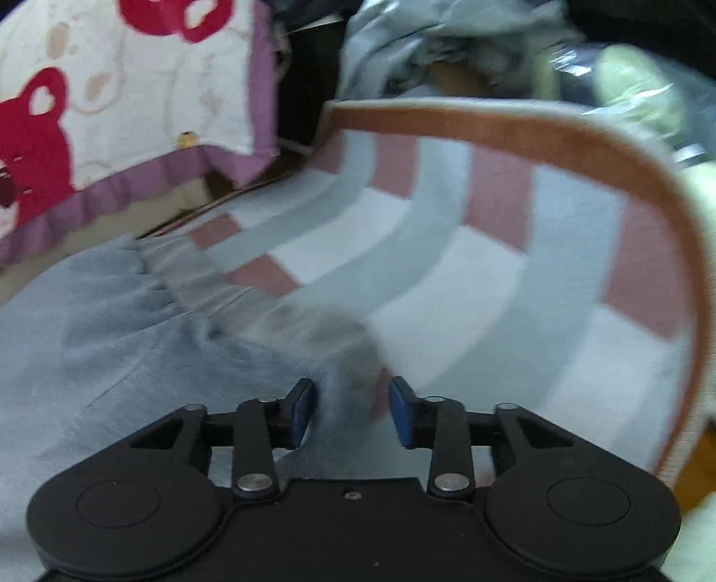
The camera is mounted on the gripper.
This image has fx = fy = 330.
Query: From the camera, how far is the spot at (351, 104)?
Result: It's about 12.0 inches away.
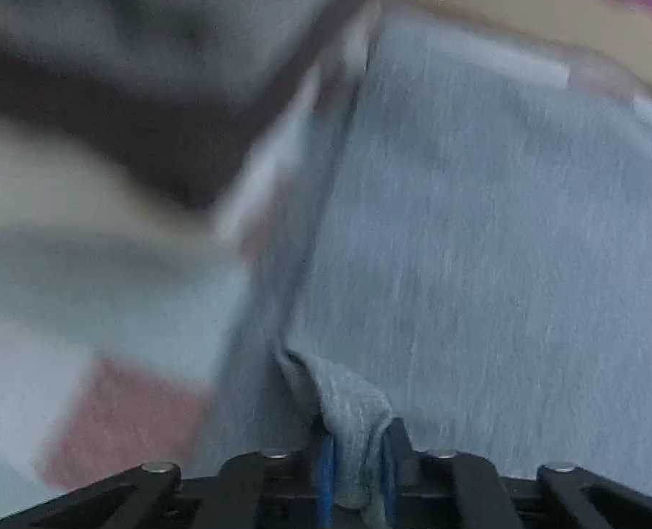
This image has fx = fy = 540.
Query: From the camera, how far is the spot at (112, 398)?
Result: It's about 8.6 inches away.
